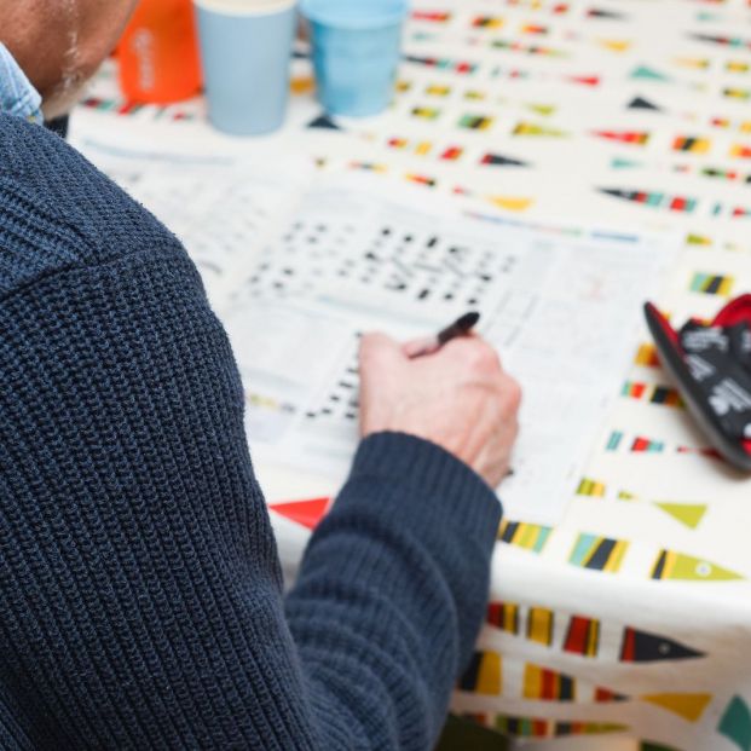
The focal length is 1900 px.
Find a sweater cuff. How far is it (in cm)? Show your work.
Position in the image: (431, 484)
Edges: (360, 443), (498, 523)
Apparent size = √((498 − 360)² + (523 − 443)²) = 160 px
Actual size ≈ 9.4 cm
Depth = focal length × actual size / apparent size = 1900 × 9.4 / 160 = 111.6 cm
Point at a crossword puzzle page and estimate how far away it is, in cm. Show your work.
Position in the image: (403, 290)
Edges: (98, 160), (625, 363)
Apparent size = √((625 − 98)² + (363 − 160)²) = 565 px
Actual size ≈ 39.3 cm
Depth = focal length × actual size / apparent size = 1900 × 39.3 / 565 = 132.2 cm
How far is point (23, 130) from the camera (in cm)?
85.5
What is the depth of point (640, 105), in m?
1.57
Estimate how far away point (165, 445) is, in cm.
84.7
